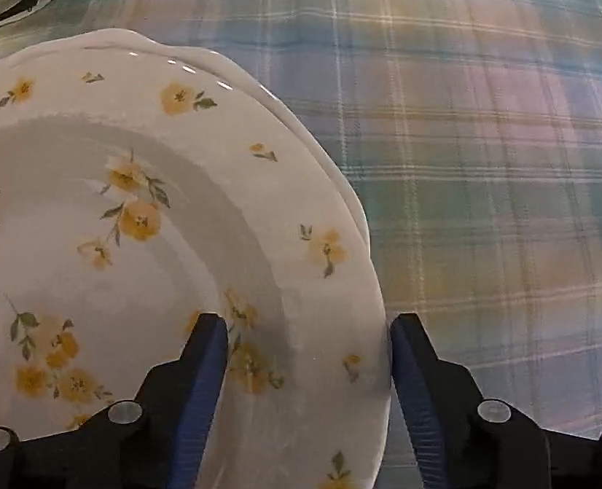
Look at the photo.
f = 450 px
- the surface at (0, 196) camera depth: 13.4 cm
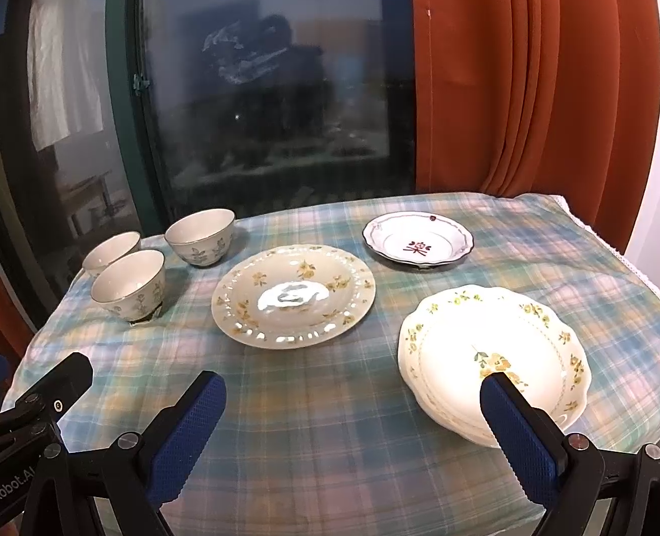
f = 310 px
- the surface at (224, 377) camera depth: 31.0 cm
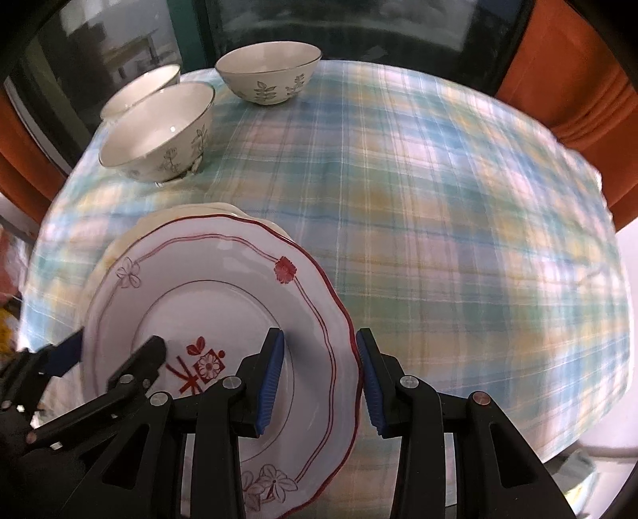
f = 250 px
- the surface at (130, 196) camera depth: 20.4 cm
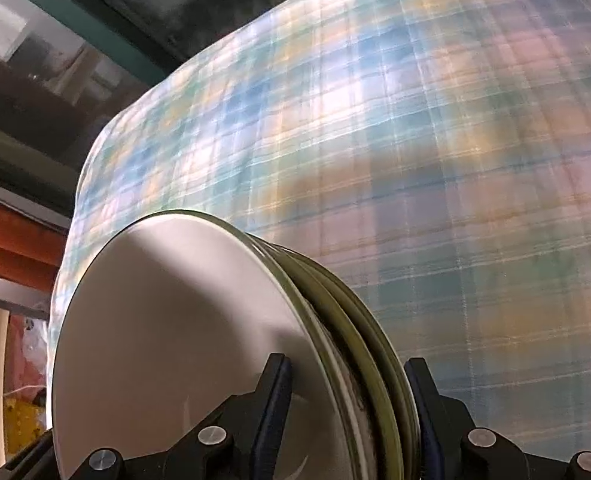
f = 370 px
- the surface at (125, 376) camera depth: 12.5 cm
